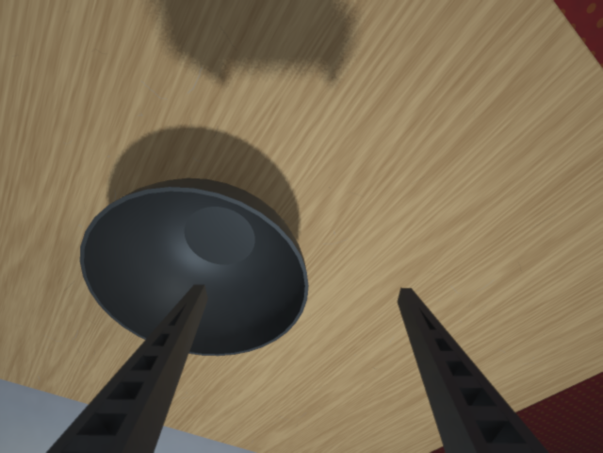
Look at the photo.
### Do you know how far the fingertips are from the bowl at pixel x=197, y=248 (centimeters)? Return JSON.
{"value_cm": 23.4}

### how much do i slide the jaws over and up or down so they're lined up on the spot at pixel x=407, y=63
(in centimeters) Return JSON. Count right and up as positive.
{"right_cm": 7.9, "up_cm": 6.6}

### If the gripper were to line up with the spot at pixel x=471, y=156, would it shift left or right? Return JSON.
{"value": "right"}

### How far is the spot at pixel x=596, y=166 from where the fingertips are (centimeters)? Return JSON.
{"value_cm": 32.9}

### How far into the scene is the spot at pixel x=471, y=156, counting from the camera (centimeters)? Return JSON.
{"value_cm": 26.1}

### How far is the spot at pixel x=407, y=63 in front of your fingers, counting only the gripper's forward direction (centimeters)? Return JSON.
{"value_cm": 18.0}

